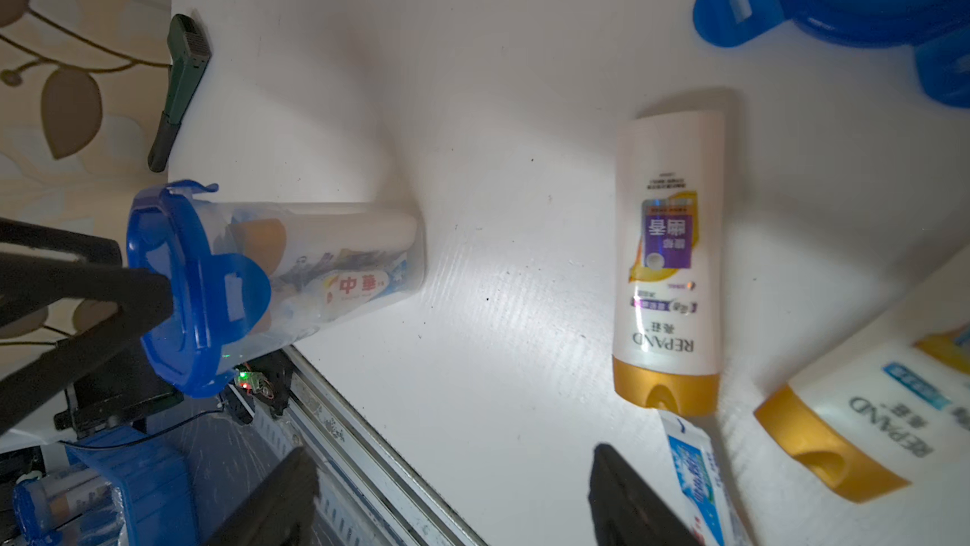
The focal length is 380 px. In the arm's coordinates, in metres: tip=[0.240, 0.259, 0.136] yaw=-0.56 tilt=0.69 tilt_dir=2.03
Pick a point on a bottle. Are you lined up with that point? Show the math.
Bottle: pixel (668, 348)
Going straight down, the gripper lands at: (588, 330)
Offset right in the picture ~ 0.038 m
Offset up in the picture ~ 0.006 m, after correcting for the viewing angle (in raw pixels, the point is below the landing spot)
Picture right, in the arm's axes = (cos(yaw), sin(yaw)) = (cos(-0.56), sin(-0.56)) = (0.847, -0.531)
Picture up, in the arm's axes = (-sin(yaw), cos(yaw)) = (0.531, 0.847)
Move = offset right * picture right + offset up * picture up = 0.038 * (0.847, -0.531) + 0.006 * (0.531, 0.847) = (0.035, -0.015) m
New position = tip + move = (0.240, 0.259) + (0.035, -0.015) = (0.275, 0.244) m
Distance to move = sqrt(0.035**2 + (-0.015)**2) = 0.038 m
Lined up (within 0.02 m)? 0.038 >= 0.02, so no
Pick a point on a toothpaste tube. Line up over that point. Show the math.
Toothpaste tube: pixel (709, 517)
Going straight down, the gripper lands at: (588, 330)
Offset right in the picture ~ 0.058 m
Offset up in the picture ~ -0.064 m
Picture right, in the arm's axes = (cos(yaw), sin(yaw)) = (cos(-0.56), sin(-0.56)) = (0.847, -0.531)
Picture up, in the arm's axes = (-sin(yaw), cos(yaw)) = (0.531, 0.847)
Move = offset right * picture right + offset up * picture up = 0.058 * (0.847, -0.531) + (-0.064) * (0.531, 0.847) = (0.015, -0.085) m
New position = tip + move = (0.240, 0.259) + (0.015, -0.085) = (0.255, 0.174) m
Distance to move = sqrt(0.015**2 + (-0.085)**2) = 0.086 m
Already lined up (within 0.02 m)? 0.086 >= 0.02, so no
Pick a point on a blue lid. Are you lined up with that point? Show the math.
Blue lid: pixel (168, 247)
Going straight down, the gripper lands at: (588, 330)
Offset right in the picture ~ -0.124 m
Offset up in the picture ~ 0.045 m
Picture right, in the arm's axes = (cos(yaw), sin(yaw)) = (cos(-0.56), sin(-0.56)) = (0.847, -0.531)
Picture up, in the arm's axes = (-sin(yaw), cos(yaw)) = (0.531, 0.847)
Move = offset right * picture right + offset up * picture up = -0.124 * (0.847, -0.531) + 0.045 * (0.531, 0.847) = (-0.081, 0.104) m
New position = tip + move = (0.240, 0.259) + (-0.081, 0.104) = (0.159, 0.363) m
Distance to move = sqrt((-0.081)**2 + 0.104**2) = 0.132 m
Lined up (within 0.02 m)? 0.132 >= 0.02, so no
